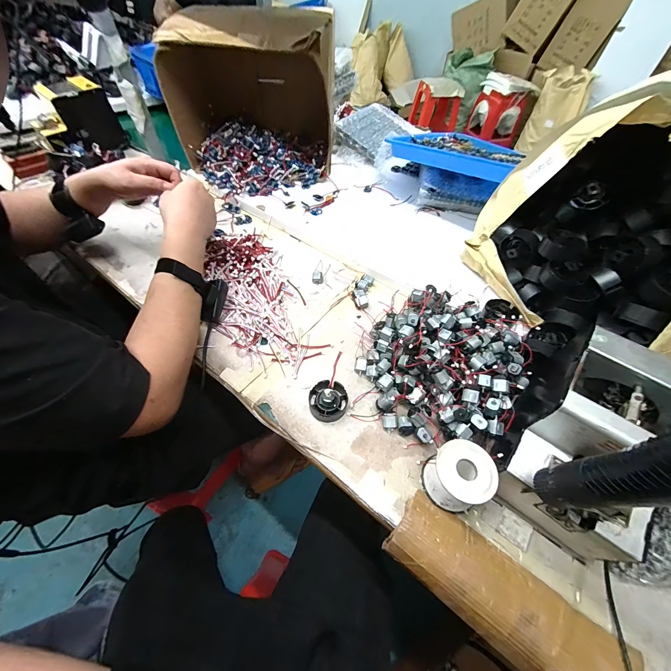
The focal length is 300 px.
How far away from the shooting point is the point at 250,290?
0.536 m

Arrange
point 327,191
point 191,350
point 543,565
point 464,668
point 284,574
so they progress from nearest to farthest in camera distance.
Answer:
point 543,565
point 191,350
point 284,574
point 327,191
point 464,668

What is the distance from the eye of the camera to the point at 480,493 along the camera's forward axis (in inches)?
12.11

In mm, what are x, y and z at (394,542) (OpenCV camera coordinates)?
(66, 230, 331)

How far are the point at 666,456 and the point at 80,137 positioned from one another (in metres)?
1.217

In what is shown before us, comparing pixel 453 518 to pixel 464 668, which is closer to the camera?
pixel 453 518

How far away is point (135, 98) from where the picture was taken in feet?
2.333

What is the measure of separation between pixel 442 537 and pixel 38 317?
47.3 centimetres

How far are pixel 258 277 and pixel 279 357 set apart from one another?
0.171 metres

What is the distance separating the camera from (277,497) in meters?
0.996

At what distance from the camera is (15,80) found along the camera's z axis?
3.387 feet

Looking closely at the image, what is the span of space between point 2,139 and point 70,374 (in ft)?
3.676

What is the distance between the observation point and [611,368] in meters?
0.310

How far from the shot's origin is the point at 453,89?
2202 mm

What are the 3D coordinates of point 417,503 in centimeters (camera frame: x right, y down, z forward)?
(9.7, 19.8, 35.1)

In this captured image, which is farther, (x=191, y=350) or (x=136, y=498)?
(x=136, y=498)

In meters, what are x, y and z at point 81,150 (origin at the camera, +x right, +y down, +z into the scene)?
(-0.640, -0.465, 0.749)

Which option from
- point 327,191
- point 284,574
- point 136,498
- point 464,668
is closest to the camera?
point 284,574

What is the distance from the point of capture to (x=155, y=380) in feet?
1.210

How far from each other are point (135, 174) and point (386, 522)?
65.1 cm

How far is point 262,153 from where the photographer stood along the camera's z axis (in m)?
0.743

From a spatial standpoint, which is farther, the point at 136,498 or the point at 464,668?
the point at 464,668

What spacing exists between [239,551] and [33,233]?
967 mm
